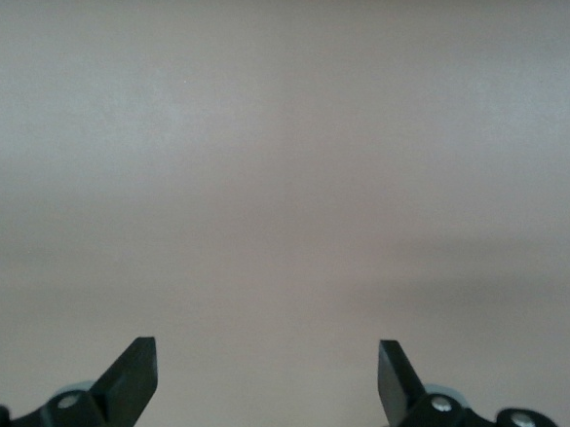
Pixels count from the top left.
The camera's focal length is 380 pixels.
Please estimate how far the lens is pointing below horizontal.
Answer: 81 degrees
